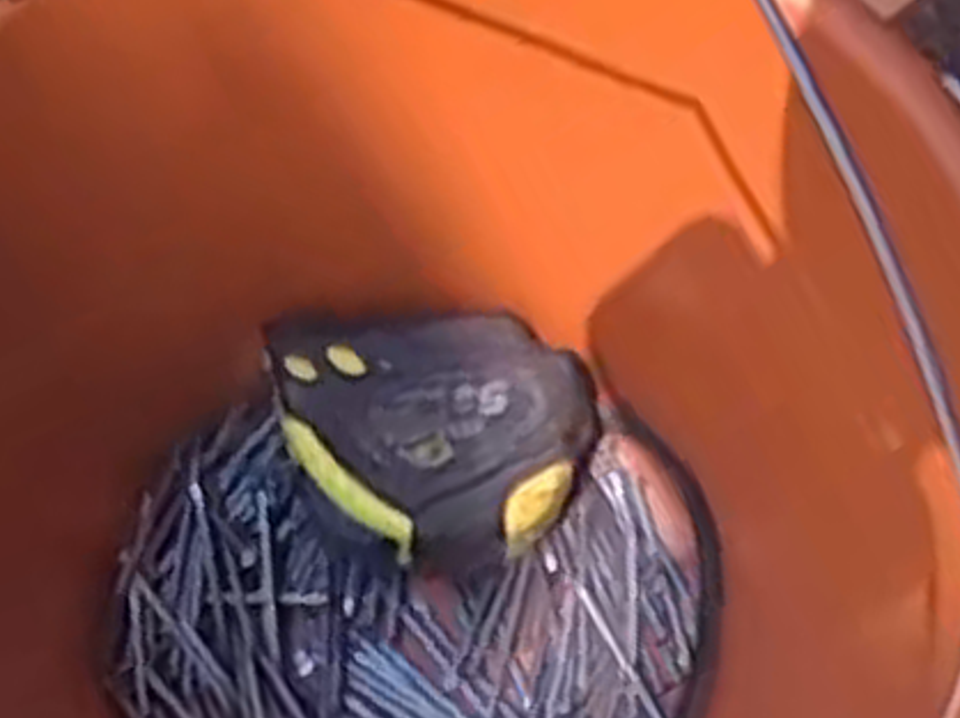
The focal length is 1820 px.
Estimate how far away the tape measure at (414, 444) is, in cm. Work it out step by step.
Edge pixels: (279, 421), (603, 421)
Actual span: about 8.5 cm
Span in the image = 603 - 279 = 324 px
Depth = focal length * actual span / span in the image = 1820 * 8.5 / 324 = 47.7 cm
